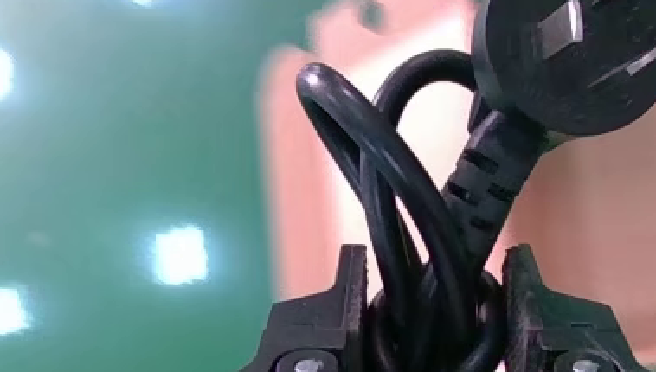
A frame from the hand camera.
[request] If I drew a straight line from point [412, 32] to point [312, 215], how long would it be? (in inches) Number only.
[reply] 7.0
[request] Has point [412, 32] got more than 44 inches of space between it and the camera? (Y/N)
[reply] N
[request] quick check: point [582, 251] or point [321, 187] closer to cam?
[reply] point [582, 251]
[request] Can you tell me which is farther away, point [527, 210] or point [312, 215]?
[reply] point [312, 215]
